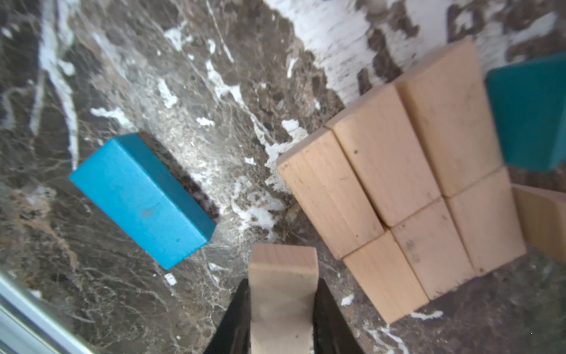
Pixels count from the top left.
<question>which direction should the robot hand go, and how much, to face the slab near (x=482, y=208) straight on
Use cm. Reply in plain English.</question>
<answer>You'd go 10.5 cm right and 2.8 cm up.</answer>
<question>Where do I need to move, side to side and up and down, to be pointing at the blue end block near (x=122, y=177) in cm? Reply in plain English.</question>
<answer>Just 7.1 cm left and 4.9 cm up.</answer>
<question>wrist view, how much up or down to line the jaws with the tan block near (x=372, y=128) in cm? Reply in plain English.</question>
<answer>Shift 6.7 cm up to line up.</answer>
